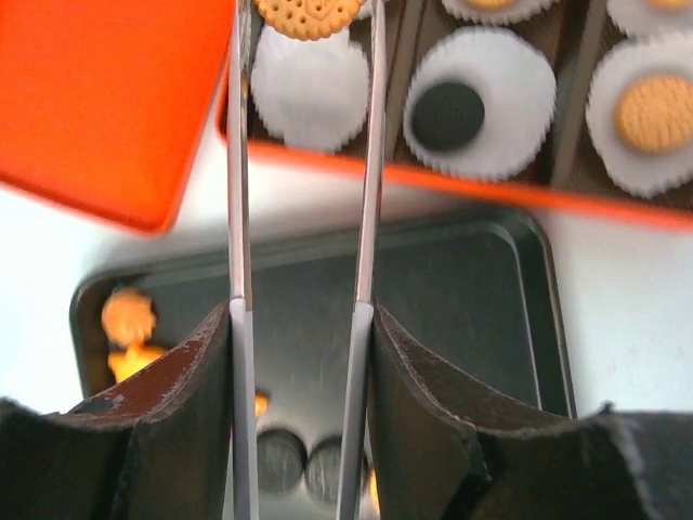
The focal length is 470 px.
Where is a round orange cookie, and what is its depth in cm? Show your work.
Location: (662, 103)
Edge pixels: (659, 75), (659, 153)
Span in pixels = 153 - 75 = 78 px
Real span ≈ 4.9 cm
Distance = focal length · real span / span in pixels = 470 · 4.9 / 78 = 29.5 cm
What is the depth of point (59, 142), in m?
0.363
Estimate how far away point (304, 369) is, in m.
0.345
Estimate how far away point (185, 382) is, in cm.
8.4
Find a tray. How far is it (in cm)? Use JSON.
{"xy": [463, 286], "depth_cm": 32.6}
